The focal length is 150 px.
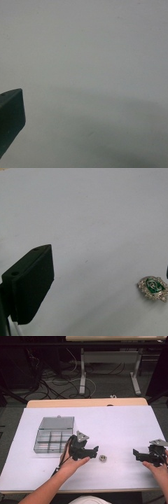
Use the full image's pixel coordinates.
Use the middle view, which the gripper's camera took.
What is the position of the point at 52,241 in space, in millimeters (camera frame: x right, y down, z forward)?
(-43, -15, 221)

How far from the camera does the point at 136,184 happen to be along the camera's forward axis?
0.303 metres

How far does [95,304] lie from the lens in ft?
0.558

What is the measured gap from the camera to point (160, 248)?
0.211m

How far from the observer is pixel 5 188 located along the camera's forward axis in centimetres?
29.3

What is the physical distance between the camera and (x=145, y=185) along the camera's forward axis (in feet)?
0.992

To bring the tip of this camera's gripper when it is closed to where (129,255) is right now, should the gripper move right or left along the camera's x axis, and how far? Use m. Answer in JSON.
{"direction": "right", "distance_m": 0.040}

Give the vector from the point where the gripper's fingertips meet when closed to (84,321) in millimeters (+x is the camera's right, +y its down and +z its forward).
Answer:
(-22, 67, 50)

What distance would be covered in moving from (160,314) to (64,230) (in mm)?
168

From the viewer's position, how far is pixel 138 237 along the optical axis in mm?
223

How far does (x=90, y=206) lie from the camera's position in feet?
0.864

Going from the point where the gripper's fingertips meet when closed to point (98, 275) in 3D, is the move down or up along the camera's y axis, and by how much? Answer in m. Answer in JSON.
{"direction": "down", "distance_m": 0.023}

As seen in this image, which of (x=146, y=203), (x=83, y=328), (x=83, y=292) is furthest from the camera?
(x=146, y=203)

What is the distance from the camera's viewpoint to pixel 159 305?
0.544 ft

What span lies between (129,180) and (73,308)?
0.905 feet

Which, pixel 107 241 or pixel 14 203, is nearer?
pixel 107 241

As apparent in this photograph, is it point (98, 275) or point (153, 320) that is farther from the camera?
point (98, 275)

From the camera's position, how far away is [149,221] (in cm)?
24.2

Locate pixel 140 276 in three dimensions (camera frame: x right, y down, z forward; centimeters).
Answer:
(7.2, 3.1, 18.7)

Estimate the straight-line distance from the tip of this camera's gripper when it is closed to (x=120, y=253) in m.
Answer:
0.101

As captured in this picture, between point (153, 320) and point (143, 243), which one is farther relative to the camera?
point (143, 243)

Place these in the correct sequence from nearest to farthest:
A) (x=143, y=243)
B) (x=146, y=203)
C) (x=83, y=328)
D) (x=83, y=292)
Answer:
(x=83, y=328)
(x=83, y=292)
(x=143, y=243)
(x=146, y=203)

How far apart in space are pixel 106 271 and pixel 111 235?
6.1 cm

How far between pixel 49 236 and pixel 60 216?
44mm

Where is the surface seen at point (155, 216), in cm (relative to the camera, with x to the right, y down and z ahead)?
(12.3, -6.1, 24.9)

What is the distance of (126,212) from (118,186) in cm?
7.7

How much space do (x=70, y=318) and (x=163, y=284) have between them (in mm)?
116
